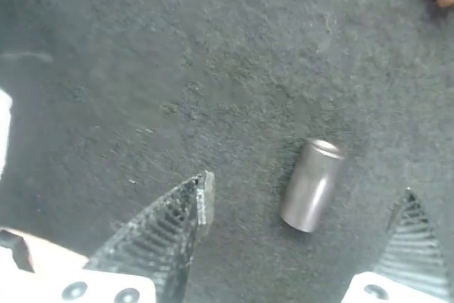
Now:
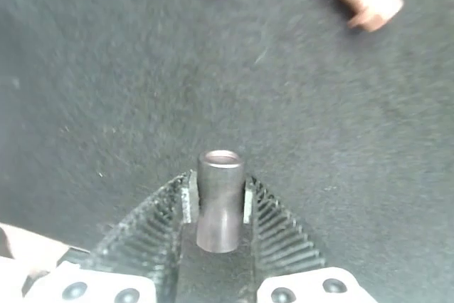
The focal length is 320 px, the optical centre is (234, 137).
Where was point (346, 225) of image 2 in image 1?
hidden
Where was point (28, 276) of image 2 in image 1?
hidden
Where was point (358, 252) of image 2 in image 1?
hidden
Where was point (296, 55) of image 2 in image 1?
[366, 43]
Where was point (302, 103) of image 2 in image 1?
[369, 102]
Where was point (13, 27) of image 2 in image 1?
[44, 10]
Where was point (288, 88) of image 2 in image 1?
[354, 83]
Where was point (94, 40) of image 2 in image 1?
[131, 26]
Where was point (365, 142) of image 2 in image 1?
[445, 151]
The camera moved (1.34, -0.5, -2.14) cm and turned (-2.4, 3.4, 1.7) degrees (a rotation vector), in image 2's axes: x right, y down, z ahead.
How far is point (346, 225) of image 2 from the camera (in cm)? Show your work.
Match in image 1: hidden, so can't triangulate
Depth by eye: about 16.9 cm
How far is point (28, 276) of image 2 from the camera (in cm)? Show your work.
Match in image 1: hidden, so can't triangulate
Depth by eye: about 19.8 cm
